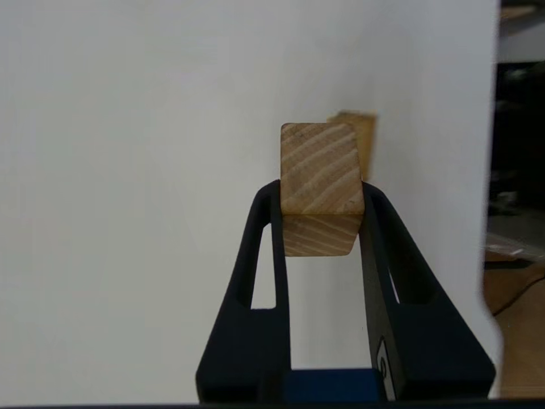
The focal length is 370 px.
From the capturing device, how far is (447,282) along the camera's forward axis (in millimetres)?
333

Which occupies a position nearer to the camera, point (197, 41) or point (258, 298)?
point (197, 41)

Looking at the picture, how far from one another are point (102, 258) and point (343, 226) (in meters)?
0.298

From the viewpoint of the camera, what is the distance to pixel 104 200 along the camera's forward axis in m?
0.341

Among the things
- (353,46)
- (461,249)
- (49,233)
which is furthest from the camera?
(49,233)

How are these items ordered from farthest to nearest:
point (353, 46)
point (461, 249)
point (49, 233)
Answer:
point (49, 233)
point (461, 249)
point (353, 46)

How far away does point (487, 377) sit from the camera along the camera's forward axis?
0.062 metres

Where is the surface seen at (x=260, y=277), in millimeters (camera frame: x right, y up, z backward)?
(-11, -68, -342)

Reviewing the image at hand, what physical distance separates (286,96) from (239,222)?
11.9 cm

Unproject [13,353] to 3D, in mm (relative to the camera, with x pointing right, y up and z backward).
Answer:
(-255, -147, -373)

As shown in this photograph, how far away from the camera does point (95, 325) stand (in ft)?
1.189

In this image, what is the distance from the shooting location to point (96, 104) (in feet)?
1.072

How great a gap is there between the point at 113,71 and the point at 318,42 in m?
0.176

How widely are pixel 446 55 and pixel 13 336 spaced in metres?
0.480

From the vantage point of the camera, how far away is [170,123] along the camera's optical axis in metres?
0.325

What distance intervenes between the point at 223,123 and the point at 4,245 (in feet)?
0.775

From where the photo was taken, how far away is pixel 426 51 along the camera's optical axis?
0.304 meters

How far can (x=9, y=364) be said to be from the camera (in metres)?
0.376

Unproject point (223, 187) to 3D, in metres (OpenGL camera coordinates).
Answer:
(-0.043, 0.015, -0.331)

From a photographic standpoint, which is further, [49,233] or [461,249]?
[49,233]

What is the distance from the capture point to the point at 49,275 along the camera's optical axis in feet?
1.170

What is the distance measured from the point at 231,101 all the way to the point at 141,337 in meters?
0.240

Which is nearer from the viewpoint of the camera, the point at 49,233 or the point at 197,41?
the point at 197,41
